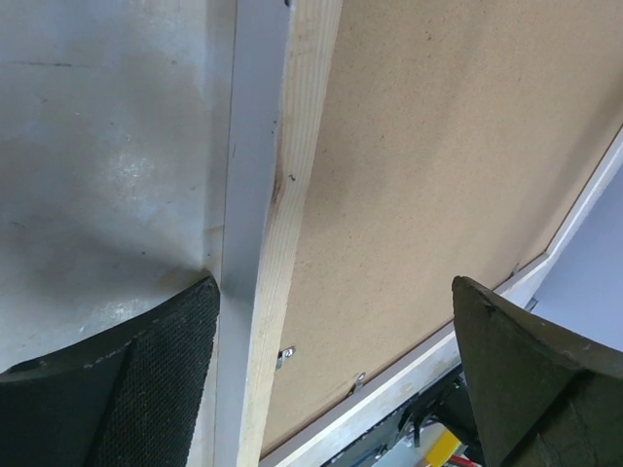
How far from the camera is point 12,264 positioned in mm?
100

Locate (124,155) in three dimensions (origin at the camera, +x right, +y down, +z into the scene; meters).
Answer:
(-0.044, -0.019, 0.102)

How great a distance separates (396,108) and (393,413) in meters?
0.412

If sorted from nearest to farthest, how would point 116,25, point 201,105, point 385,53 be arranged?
point 116,25 → point 201,105 → point 385,53

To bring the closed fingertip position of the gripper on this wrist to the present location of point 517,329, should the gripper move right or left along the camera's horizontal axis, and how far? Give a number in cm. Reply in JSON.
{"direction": "right", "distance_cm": 3.9}

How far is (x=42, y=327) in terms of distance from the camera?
0.116m

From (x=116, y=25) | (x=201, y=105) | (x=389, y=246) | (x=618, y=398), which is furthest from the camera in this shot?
(x=389, y=246)

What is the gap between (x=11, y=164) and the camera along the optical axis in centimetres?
8.8

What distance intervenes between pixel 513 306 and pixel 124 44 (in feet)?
0.368

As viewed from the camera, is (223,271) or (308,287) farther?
(308,287)

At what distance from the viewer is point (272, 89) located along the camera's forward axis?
0.332ft

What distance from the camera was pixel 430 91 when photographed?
0.164m

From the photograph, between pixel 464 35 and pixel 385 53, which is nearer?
pixel 385 53

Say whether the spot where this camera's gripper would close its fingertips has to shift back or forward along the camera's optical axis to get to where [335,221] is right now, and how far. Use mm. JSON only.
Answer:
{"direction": "forward", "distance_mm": 22}

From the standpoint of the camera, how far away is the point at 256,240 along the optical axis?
4.98 inches

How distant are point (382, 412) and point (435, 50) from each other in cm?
38.2

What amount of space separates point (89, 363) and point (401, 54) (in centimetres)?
12.6

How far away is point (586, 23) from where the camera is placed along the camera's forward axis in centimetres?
22.5

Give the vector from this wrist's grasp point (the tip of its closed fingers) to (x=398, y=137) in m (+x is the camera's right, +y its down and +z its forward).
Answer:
(0.026, -0.058, 0.018)

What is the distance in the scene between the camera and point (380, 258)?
0.715 feet

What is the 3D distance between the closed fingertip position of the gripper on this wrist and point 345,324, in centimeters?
9.1

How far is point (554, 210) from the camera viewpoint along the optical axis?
1.397ft

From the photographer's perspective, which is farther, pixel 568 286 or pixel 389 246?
pixel 568 286

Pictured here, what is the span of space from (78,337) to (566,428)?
126 millimetres

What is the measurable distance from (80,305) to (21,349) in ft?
0.058

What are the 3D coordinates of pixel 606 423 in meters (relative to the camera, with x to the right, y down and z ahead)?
(0.046, 0.030, 0.063)

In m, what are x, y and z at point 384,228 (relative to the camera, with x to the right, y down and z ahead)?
(0.035, -0.003, 0.202)
